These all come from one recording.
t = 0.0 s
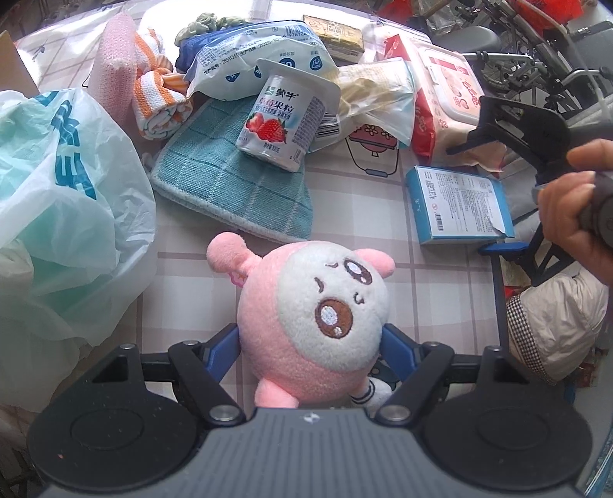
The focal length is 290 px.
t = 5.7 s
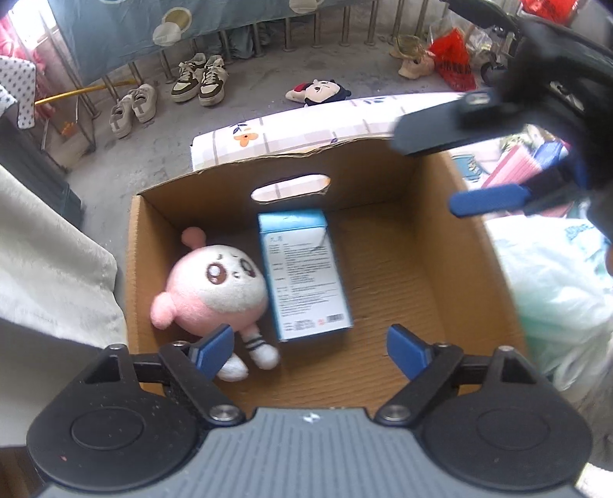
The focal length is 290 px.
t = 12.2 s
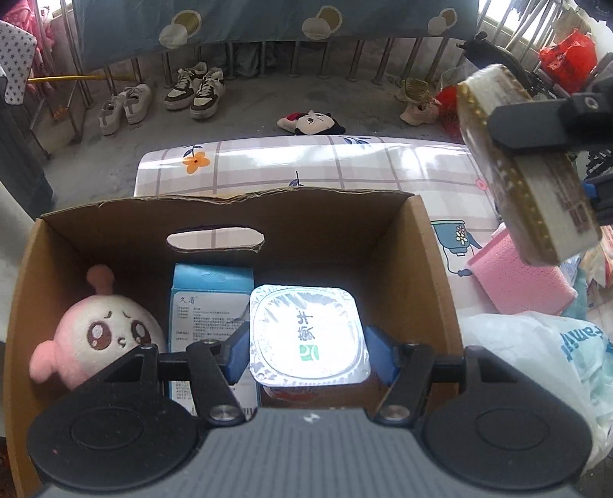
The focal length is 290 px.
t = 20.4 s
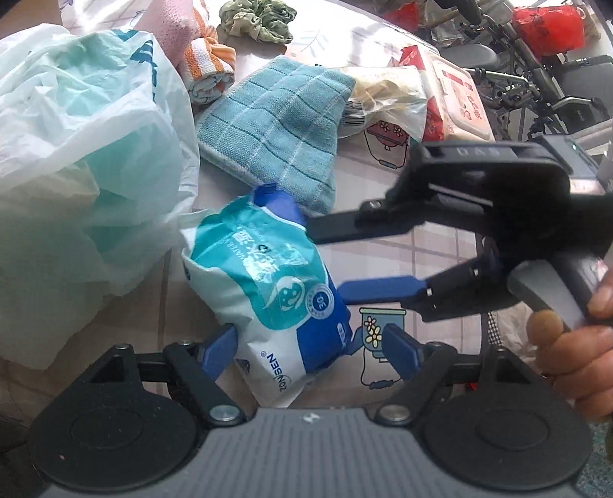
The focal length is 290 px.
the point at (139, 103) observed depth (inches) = 3.1
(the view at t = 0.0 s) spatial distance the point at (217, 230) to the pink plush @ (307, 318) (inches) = 4.7
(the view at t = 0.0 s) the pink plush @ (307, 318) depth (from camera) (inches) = 4.4
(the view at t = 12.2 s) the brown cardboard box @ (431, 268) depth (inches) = 6.3
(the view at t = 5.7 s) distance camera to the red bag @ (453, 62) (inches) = 39.7
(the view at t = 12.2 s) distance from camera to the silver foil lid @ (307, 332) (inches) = 5.0
